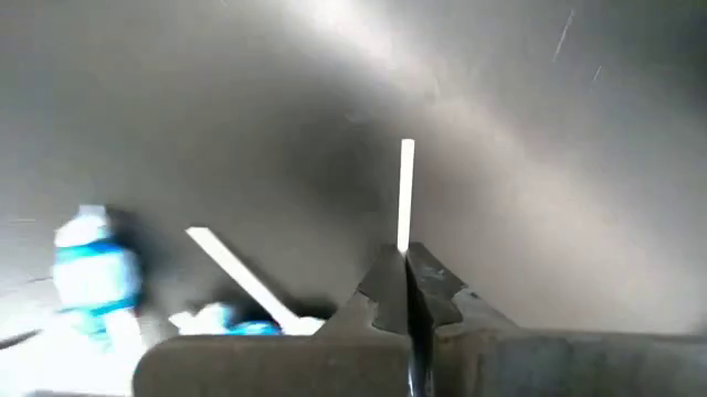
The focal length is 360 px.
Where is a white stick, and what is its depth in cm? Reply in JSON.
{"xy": [204, 237], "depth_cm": 12.7}
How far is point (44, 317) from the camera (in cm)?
13.3
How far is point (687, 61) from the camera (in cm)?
11.6
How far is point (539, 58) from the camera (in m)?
0.12
